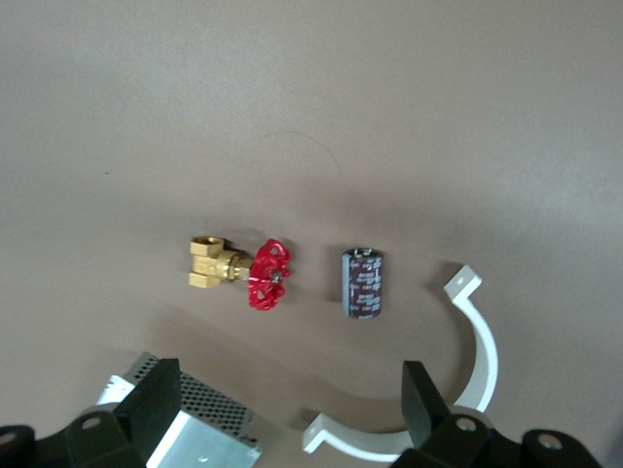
Input: In three-dimensional space, how far apart are point (495, 88) and point (354, 304) in inches? Reply in plain English.
Output: The distance is about 7.2 inches.
Input: Check: point (274, 309) nearer than 5.3 inches to camera? Yes or no?
Output: No.
Input: Point (354, 304): less than 6.3 inches from camera? Yes or no?
Output: No.
Input: From the viewpoint of this shot, is point (124, 351) under 18 inches away? Yes or no?
Output: Yes.
